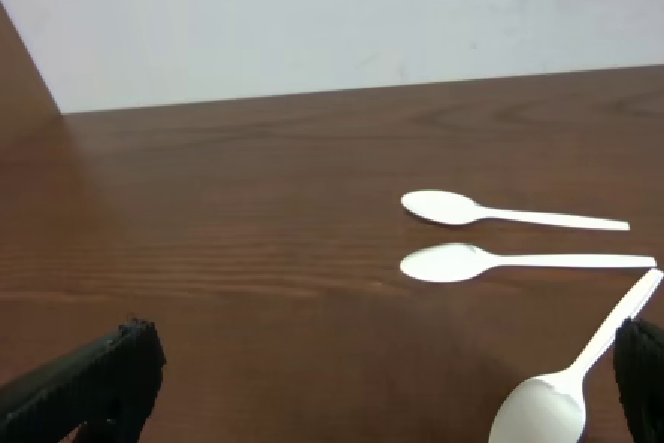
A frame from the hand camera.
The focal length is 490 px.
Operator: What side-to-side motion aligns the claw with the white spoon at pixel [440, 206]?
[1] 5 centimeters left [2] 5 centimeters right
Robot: [2]
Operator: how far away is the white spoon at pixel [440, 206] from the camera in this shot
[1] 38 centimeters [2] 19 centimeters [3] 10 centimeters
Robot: [1]
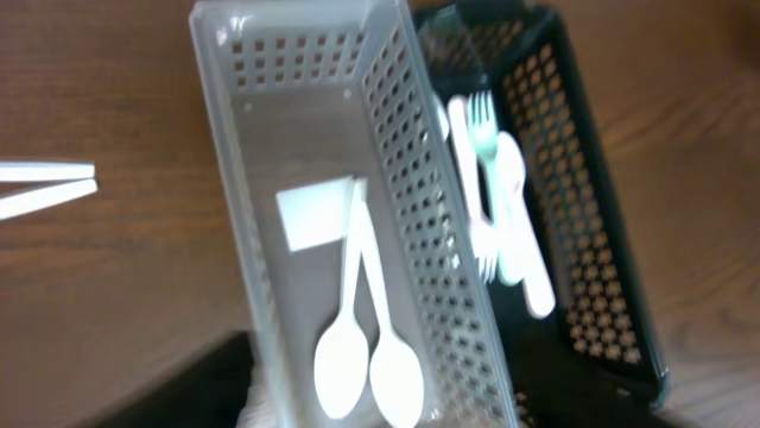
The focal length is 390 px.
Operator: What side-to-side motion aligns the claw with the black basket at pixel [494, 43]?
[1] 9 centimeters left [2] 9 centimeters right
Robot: [2]
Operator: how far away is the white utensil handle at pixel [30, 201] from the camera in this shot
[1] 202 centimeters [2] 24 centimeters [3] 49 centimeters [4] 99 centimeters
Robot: [2]
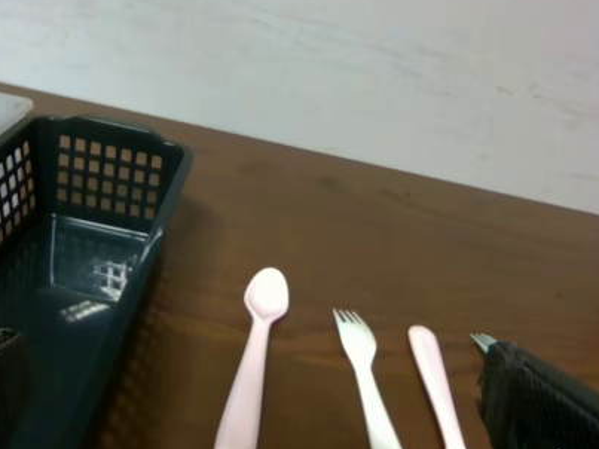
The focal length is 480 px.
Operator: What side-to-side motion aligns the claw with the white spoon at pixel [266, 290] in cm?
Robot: 1 centimeter right
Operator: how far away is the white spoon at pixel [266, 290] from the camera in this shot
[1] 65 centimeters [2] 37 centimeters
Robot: [2]
